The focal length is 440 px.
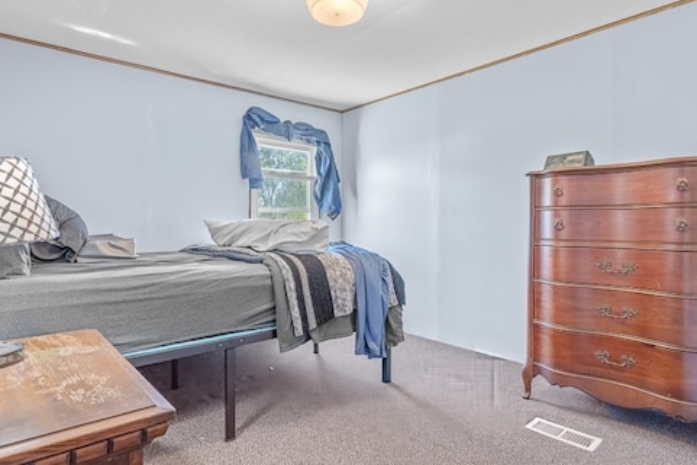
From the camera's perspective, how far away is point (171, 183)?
357 cm

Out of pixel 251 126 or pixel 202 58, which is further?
pixel 251 126

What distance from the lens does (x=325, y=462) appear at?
186 centimetres

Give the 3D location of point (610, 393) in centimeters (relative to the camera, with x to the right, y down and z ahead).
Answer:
(129, 79, 219)

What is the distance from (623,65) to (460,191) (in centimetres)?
137

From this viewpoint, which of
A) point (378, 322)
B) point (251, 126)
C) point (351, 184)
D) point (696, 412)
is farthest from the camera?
point (351, 184)

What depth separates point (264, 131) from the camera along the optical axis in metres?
4.09

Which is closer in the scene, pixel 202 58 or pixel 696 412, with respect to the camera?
pixel 696 412

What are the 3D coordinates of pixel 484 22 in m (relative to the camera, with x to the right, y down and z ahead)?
(0.82, -1.26, 2.66)

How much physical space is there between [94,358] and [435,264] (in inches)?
120

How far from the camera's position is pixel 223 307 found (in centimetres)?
209

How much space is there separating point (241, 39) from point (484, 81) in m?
1.82

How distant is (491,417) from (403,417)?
456mm

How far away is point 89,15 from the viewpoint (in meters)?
2.56

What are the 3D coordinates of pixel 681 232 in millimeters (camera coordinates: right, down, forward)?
(1494, -1, 1994)

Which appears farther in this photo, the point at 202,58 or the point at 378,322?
the point at 202,58

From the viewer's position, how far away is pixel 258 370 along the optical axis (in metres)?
3.03

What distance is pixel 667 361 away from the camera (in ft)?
6.65

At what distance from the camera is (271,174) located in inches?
167

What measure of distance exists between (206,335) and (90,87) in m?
2.24

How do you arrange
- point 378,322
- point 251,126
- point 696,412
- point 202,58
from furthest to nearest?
point 251,126 → point 202,58 → point 378,322 → point 696,412

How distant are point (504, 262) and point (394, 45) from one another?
5.69 ft

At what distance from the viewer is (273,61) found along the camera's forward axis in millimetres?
3283
